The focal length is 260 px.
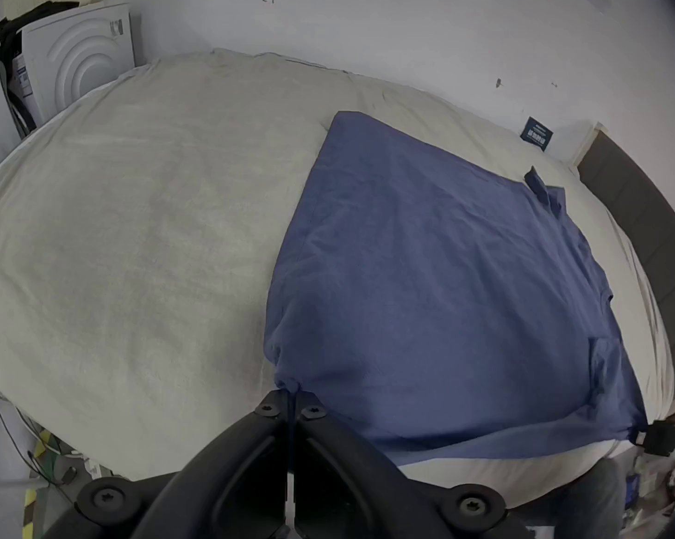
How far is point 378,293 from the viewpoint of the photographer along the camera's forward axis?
0.746 ft

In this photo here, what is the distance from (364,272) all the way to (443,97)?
1.10m

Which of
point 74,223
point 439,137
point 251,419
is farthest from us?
point 439,137

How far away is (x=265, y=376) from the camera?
0.17 m

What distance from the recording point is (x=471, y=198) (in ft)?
1.21

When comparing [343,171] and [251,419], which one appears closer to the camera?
[251,419]

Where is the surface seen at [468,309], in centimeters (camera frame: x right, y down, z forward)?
(13.3, 3.9, 24.6)

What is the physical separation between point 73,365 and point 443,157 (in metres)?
0.56

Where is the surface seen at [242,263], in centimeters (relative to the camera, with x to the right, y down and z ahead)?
(-8.1, -0.5, 21.7)

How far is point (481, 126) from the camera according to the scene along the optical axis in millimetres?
747

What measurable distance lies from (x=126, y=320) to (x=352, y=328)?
181 mm

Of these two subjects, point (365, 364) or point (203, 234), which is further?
point (203, 234)

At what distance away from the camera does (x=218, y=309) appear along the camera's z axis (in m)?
0.19

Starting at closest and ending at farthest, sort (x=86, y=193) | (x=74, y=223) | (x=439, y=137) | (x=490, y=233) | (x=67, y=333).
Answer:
(x=67, y=333), (x=74, y=223), (x=86, y=193), (x=490, y=233), (x=439, y=137)

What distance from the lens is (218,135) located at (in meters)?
0.33

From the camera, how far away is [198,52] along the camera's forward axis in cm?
72.2

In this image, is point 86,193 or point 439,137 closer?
point 86,193

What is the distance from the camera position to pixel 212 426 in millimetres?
143

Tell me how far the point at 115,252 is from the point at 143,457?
18.4 centimetres

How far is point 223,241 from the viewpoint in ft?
0.74

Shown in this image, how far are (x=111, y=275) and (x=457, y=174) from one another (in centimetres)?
49.0

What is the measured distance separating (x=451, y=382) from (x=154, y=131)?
0.51 meters

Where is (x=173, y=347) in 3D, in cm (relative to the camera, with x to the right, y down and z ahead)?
(-11.8, 5.8, 16.2)
